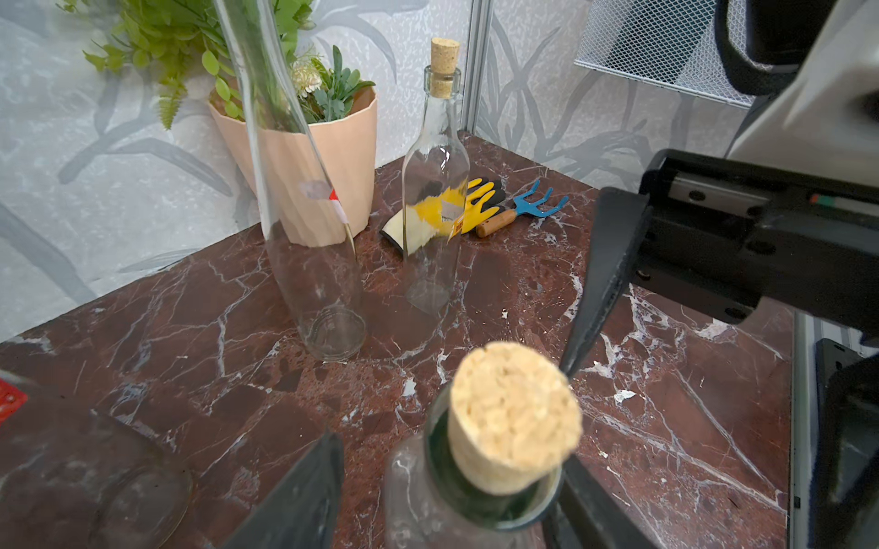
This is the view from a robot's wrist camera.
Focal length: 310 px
<question>For this image, determine the depth of the cork at (444, 48). I need it in m. A rough figure will do. Leave out the unit.</question>
<answer>0.23</answer>
<question>Q: in the end effector's frame, how should the end effector translate to align with the cork at (444, 48) in m? A rough figure will do.</question>
<answer>right: 0.00, up: 0.12</answer>
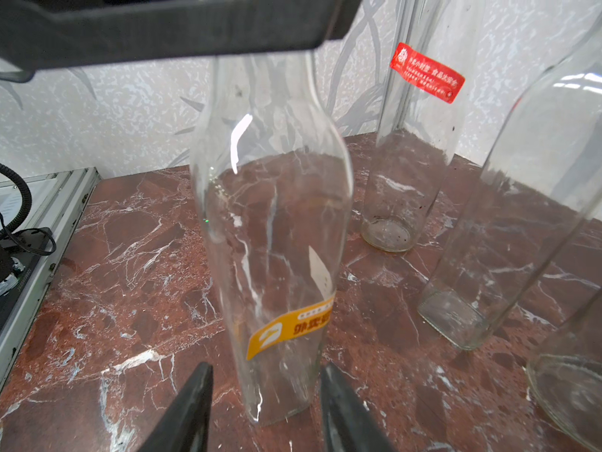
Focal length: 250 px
<question>For this image, determine the depth of the bottle at (560, 156). I need it in m. A rough figure will do. Leave out the unit.</question>
<answer>0.13</answer>
<question>Q: in the end effector's frame, how should the end effector translate to align with the orange label at (421, 71) in m? A rough figure will do.</question>
<answer>right: 0.13, up: 0.10</answer>
